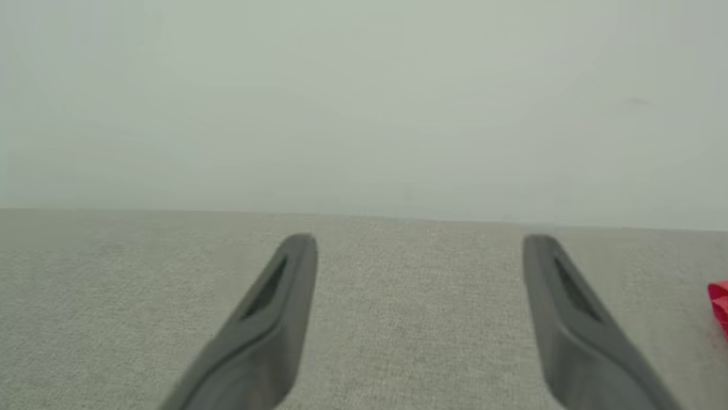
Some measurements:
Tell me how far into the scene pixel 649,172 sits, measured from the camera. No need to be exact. 596 mm
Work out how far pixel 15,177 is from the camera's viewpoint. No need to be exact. 865 mm
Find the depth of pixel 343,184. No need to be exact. 712 mm
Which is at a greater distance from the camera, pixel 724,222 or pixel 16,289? Pixel 724,222
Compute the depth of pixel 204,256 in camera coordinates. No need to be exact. 456 mm
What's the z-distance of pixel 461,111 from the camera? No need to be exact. 633 mm
